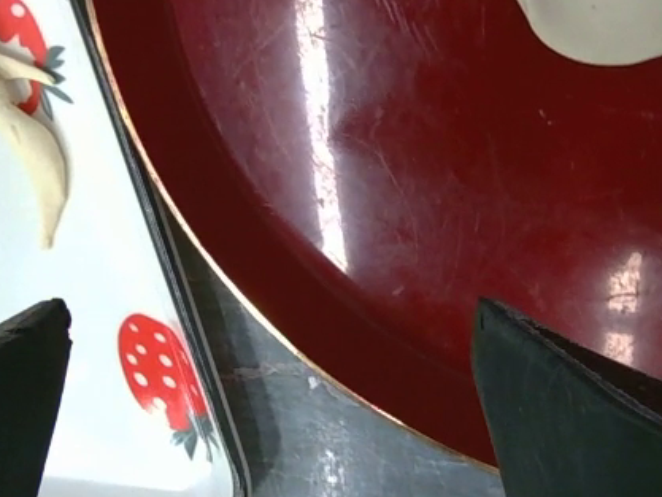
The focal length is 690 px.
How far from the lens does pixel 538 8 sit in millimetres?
166

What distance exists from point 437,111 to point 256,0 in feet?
0.200

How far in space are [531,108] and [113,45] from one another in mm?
117

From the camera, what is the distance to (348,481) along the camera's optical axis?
0.834 ft

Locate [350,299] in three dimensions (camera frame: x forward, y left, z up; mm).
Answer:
(220, -6, -16)

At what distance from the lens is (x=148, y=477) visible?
288mm

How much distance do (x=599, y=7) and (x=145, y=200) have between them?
0.139m

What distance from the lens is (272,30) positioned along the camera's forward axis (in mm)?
197

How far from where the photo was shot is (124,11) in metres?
0.193

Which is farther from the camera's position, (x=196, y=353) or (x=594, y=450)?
(x=196, y=353)

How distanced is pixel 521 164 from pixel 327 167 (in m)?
0.056

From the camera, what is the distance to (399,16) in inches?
7.23

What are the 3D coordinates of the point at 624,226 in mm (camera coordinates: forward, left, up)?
(185, -76, 6)

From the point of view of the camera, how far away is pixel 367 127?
0.199m

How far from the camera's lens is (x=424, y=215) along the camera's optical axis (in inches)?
8.00

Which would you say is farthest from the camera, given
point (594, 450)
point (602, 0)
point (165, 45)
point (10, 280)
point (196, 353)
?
point (10, 280)

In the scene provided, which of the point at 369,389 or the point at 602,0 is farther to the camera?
the point at 369,389
